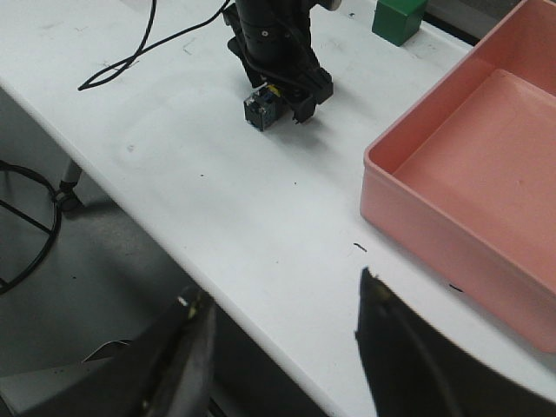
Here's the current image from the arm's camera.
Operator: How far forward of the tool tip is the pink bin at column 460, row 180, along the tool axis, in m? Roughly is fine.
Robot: Still 0.35 m.
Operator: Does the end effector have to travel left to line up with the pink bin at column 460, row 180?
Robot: nope
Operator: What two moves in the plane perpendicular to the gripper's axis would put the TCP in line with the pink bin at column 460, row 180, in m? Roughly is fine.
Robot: Move 0.20 m right and 0.08 m down.
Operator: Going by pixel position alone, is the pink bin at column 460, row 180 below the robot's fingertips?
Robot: Nope.
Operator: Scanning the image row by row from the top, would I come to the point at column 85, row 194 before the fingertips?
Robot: Yep.
